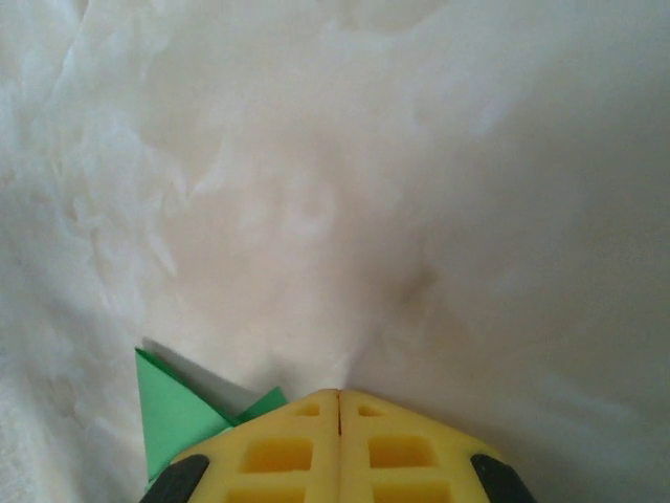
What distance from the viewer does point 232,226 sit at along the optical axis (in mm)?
108

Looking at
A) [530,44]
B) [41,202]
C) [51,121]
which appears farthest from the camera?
[41,202]

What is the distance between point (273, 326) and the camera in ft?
0.345

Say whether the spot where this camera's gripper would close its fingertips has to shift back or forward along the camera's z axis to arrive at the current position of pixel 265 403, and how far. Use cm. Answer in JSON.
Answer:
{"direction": "forward", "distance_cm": 1.9}

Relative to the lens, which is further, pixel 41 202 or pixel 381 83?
pixel 41 202

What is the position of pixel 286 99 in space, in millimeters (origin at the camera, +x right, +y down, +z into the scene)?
(-11, -34, 90)

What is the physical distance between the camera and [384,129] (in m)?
0.077

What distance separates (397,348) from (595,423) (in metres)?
0.035

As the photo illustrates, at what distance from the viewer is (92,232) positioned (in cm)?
16.0

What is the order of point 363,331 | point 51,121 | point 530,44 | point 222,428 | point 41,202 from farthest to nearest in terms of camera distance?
point 41,202 > point 51,121 > point 222,428 > point 363,331 > point 530,44

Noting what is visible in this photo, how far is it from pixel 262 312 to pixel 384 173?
5.0cm

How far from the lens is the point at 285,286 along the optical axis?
0.329ft

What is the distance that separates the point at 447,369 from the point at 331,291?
2.9cm

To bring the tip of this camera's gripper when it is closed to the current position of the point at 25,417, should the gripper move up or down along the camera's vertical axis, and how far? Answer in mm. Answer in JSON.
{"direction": "down", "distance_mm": 72}

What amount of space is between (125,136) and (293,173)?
7.5cm

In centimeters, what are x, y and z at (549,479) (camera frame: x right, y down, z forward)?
(3.7, 3.8, 7.0)

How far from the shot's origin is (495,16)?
0.204 feet

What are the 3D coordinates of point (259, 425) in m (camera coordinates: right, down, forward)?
(-0.014, 0.030, 0.073)

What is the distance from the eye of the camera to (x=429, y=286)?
77mm

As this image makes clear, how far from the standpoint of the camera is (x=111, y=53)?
13.0cm

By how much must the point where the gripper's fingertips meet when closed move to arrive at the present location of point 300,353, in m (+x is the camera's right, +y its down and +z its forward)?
(-0.009, -0.011, 0.008)

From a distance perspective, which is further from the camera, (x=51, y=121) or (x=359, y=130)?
(x=51, y=121)

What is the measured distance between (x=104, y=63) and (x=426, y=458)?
0.148 meters

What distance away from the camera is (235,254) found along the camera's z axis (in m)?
0.109

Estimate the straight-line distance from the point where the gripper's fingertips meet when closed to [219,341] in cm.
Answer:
4.5

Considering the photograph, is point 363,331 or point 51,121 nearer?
point 363,331

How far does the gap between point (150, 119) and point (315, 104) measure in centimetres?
6.4
